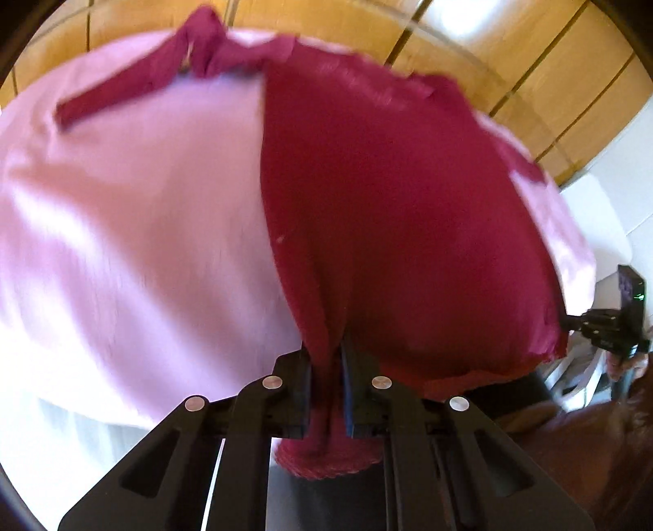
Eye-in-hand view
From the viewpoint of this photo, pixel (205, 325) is 11.5 centimetres away.
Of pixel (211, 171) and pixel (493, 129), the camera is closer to pixel (211, 171).
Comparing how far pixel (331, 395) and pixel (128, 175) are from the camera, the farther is pixel (128, 175).
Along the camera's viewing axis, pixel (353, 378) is 8.1 centimetres out.
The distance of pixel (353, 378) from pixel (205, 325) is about 7.9 centimetres.
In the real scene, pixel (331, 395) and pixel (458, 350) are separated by 9.3 centimetres, point to point.
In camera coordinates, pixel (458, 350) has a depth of 13.9 centimetres.
